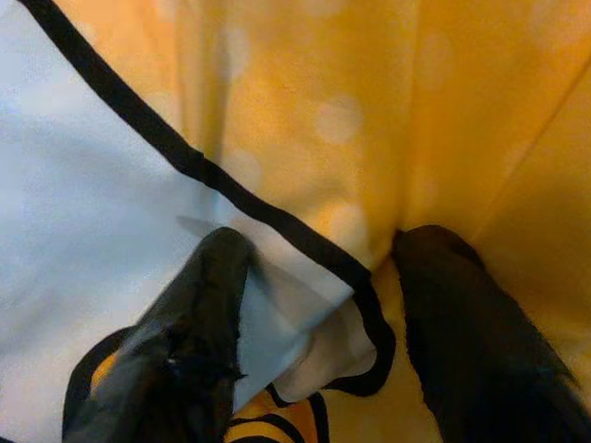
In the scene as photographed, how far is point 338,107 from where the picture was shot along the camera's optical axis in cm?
7.8

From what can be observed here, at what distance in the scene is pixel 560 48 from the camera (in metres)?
0.07

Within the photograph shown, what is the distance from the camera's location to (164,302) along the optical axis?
71 mm

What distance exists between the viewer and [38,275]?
0.333 feet

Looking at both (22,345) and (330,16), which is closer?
(330,16)

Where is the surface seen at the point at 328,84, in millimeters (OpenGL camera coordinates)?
(7, 28, -78)

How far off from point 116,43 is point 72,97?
19 mm

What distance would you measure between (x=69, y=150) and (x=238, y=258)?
2.17 inches

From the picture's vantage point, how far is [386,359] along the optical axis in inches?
4.21

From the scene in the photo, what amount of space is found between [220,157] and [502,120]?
6.3cm

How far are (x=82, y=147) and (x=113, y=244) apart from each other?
27 millimetres

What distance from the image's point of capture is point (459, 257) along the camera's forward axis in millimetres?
79

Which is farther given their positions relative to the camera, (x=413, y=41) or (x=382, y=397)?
(x=382, y=397)

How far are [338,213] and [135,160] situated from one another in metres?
0.05

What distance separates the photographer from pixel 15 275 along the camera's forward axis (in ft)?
0.33

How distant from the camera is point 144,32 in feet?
0.28

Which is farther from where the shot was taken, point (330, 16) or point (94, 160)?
point (94, 160)

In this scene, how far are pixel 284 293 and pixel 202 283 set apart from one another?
3.0 cm

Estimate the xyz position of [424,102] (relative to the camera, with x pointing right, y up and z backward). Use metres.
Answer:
(0.027, 0.025, -0.079)

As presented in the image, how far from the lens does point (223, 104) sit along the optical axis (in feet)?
0.28

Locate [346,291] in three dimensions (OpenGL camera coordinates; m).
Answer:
(0.013, -0.018, -0.095)
